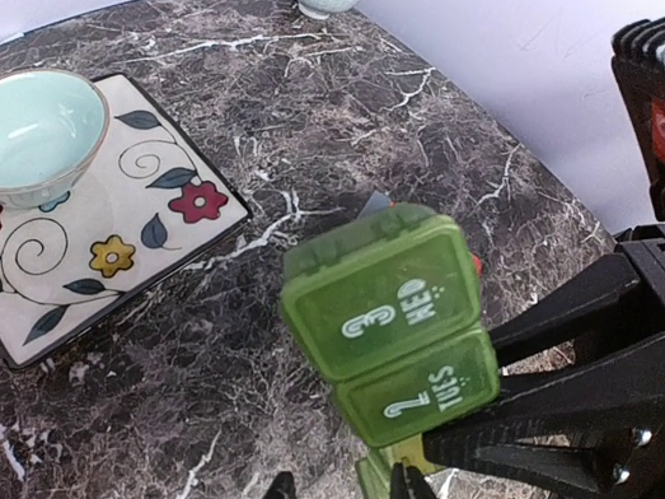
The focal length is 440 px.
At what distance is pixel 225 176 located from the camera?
1.188 feet

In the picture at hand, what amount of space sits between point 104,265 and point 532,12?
0.645 m

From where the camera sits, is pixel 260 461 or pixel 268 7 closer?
pixel 260 461

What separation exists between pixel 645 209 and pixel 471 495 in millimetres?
551

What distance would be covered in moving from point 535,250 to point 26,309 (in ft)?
1.619

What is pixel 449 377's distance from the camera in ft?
0.334

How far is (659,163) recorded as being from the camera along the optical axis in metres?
0.086

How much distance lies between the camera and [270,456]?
0.254 meters

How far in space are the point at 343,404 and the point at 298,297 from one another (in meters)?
0.033

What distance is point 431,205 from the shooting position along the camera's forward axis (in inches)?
17.21

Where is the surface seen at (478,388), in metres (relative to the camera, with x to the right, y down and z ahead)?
(0.038, 0.036, 0.105)

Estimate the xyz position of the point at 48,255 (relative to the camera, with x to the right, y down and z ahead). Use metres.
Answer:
(-0.196, 0.003, 0.258)

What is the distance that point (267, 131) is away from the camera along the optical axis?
1.343 ft

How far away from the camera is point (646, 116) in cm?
8.1

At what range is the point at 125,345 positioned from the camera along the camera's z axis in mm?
258

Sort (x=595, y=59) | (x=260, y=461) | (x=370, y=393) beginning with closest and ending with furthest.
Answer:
(x=370, y=393)
(x=260, y=461)
(x=595, y=59)

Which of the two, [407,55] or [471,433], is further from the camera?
[407,55]

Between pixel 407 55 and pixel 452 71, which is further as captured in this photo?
pixel 452 71

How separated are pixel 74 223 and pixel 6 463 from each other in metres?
0.172

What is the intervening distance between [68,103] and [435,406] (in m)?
0.317

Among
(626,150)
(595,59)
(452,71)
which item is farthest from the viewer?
(452,71)

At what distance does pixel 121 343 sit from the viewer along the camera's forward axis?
25.8cm

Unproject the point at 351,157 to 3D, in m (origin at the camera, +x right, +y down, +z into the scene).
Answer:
(0.019, -0.093, 0.433)
